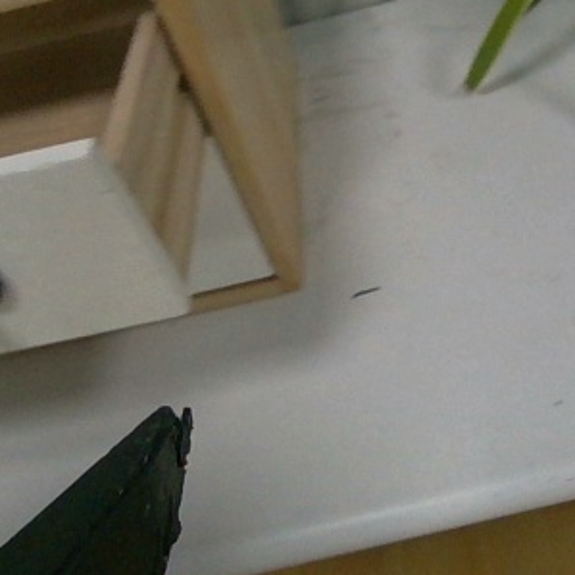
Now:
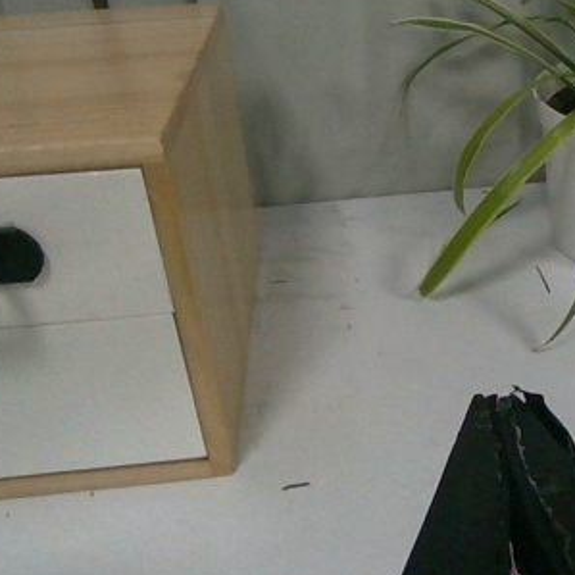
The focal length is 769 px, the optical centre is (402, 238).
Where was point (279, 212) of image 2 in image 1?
[310, 29]
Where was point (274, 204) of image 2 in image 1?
[303, 22]
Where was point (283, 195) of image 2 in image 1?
[312, 10]
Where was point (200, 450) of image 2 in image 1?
[268, 271]
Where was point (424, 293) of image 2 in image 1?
[470, 88]
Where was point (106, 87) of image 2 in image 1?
out of view
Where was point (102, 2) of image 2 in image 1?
out of view
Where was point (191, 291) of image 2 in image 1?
[224, 108]
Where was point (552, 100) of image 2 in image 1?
out of view
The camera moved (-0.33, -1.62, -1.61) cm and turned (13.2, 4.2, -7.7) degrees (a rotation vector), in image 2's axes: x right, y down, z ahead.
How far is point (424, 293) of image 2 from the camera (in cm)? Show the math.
In image 1: (470, 88)
Lens distortion: small
Corrected for the turn = (470, 88) rotated by (-13.2, -4.2, 7.7) degrees = (420, 273)
Shift in y = 273 − 293 = -20 px
Pixels from centre = 273 − 238 = 35 px
Depth = (focal length × move down − pixels from centre × move ahead) ÷ shift = (769 × (-1.62) − 35 × (-1.61)) ÷ (-20) = (-1245.78 − (-56.35)) ÷ (-20) = -1189.43 ÷ (-20) = 59.5 cm
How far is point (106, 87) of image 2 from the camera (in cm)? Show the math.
In image 1: out of view, so can't triangulate
Depth by eye ≈ 39.7 cm
